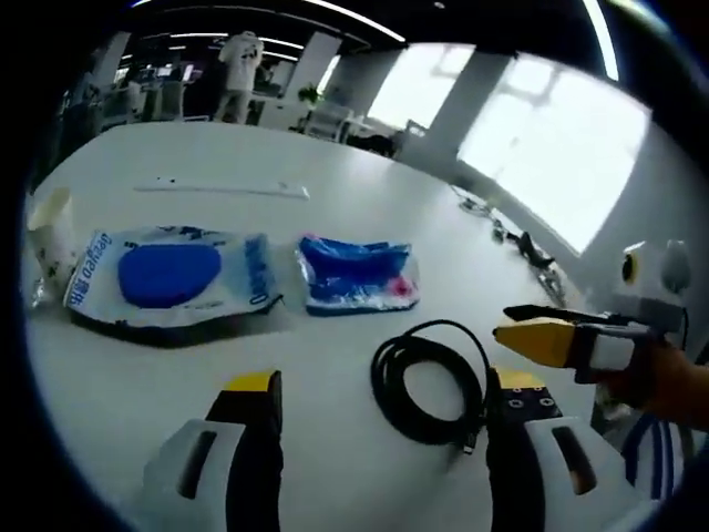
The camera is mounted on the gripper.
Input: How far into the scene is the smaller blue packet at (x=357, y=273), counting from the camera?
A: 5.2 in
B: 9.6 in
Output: B: 9.6 in
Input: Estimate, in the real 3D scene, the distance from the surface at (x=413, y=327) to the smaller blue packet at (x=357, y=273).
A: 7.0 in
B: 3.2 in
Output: B: 3.2 in
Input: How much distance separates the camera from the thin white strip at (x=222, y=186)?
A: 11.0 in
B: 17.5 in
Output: A: 11.0 in
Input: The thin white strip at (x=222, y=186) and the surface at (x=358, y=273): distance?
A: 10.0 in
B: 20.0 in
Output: A: 10.0 in
